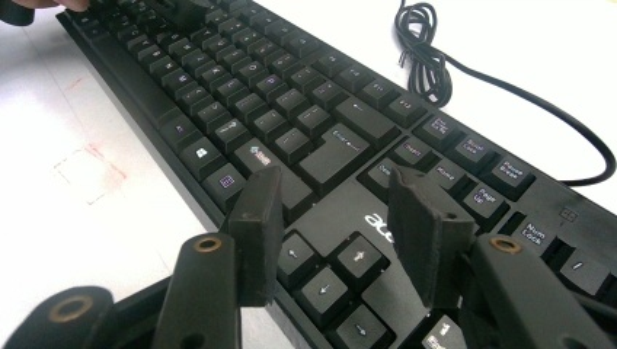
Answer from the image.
<question>The arrow keys at (325, 274) vs the spot at (134, 323), which is nearer the lens?</question>
<answer>the spot at (134, 323)</answer>
<question>Determine whether the spot at (495, 146) is positioned farther from the camera than the spot at (37, 112). (yes/no)</question>
<answer>no</answer>
<question>In this picture, how far from the camera is the spot at (272, 131)? Give it in cm.</question>
<answer>16.5 centimetres</answer>
